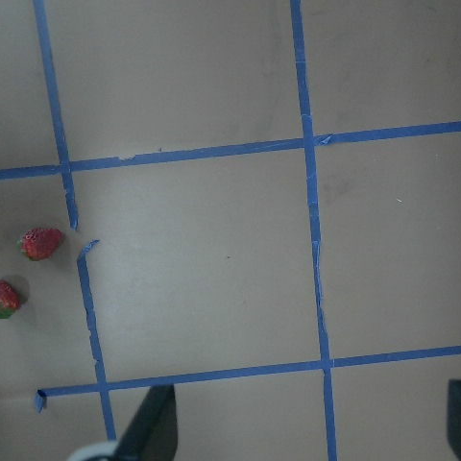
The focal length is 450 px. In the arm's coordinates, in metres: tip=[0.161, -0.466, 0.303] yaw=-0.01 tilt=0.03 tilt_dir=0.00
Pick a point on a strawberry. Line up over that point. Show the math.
Strawberry: pixel (39, 242)
Spot straight below the gripper: (282, 257)
Error right in the image ≈ -0.235 m
Error up in the image ≈ 0.026 m
Image right, in the arm's axes = (cos(yaw), sin(yaw)) = (cos(-0.01), sin(-0.01)) = (1.000, -0.010)
Image up, in the arm's axes = (-sin(yaw), cos(yaw)) = (0.010, 1.000)
Move = error right · image right + error up · image up = -0.235 · (1.000, -0.010) + 0.026 · (0.010, 1.000) = (-0.235, 0.028) m
New position = tip + move = (0.161, -0.466) + (-0.235, 0.028) = (-0.074, -0.438) m
Length of the move = √((-0.235)² + 0.028²) = 0.237 m
Lined up before the move (within 0.02 m)? 0.237 ≥ 0.02, so no
